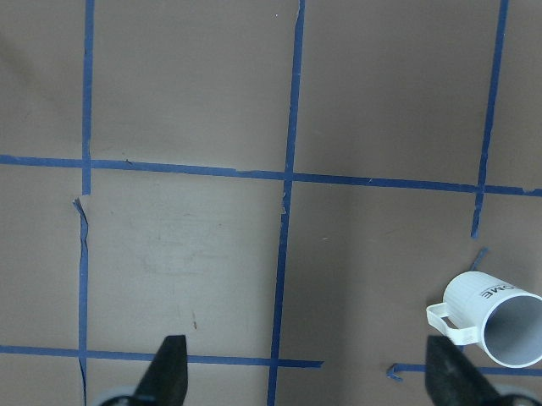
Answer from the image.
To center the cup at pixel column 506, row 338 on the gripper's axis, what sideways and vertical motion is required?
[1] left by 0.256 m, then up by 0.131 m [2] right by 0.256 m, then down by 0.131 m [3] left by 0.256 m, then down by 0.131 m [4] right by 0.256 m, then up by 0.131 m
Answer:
2
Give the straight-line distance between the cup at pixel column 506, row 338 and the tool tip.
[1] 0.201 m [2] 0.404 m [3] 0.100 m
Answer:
2
